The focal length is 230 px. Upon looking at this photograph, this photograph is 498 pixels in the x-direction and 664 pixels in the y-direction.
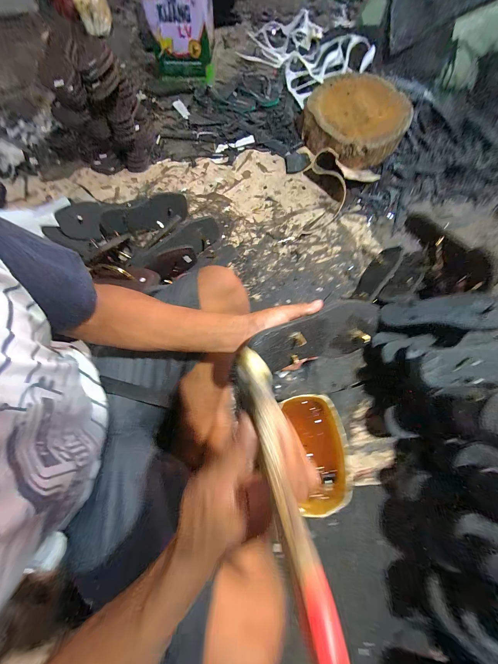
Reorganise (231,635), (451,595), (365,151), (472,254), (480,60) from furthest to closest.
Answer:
(480,60) → (365,151) → (472,254) → (451,595) → (231,635)

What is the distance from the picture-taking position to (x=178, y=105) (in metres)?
0.937

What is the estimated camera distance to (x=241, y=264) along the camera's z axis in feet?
2.245

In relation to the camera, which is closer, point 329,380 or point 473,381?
point 473,381

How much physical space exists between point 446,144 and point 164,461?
1.358 meters

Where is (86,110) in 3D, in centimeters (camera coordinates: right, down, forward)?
(-49.9, -67.9, 69.9)

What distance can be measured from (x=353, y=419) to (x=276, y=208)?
68.1 cm

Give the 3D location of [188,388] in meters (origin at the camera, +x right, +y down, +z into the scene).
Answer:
(-0.111, 0.105, 0.420)

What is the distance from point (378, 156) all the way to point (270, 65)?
0.801 m

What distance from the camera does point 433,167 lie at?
2.765ft

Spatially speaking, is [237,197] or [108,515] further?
[237,197]

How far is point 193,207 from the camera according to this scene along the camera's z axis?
0.763 m

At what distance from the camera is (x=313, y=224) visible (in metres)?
0.737

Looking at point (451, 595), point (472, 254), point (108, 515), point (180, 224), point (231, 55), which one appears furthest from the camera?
point (231, 55)

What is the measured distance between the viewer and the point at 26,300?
216 mm

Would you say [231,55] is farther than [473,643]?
Yes

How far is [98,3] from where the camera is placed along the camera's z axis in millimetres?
1042

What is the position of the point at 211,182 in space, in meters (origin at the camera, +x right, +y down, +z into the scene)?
(-0.131, -0.523, 0.796)

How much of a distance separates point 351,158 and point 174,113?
743 millimetres

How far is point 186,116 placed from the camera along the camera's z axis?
3.146ft

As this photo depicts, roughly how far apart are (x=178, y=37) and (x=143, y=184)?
65.3 cm

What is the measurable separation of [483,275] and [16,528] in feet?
2.734

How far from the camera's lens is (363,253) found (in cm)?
70.7
